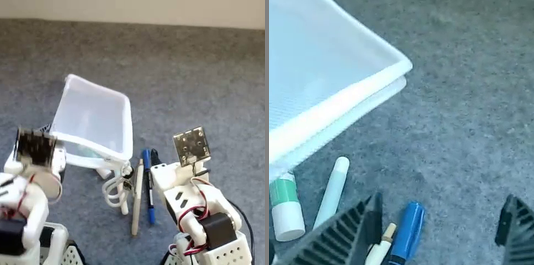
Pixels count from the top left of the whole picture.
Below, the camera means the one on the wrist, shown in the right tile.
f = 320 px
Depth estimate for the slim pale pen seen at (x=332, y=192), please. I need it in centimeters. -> 24.1 centimeters
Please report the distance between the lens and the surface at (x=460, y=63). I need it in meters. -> 0.330 meters
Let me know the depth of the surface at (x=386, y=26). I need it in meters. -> 0.366 meters
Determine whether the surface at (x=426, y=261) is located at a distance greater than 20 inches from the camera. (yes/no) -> No
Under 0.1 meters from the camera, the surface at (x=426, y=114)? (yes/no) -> No
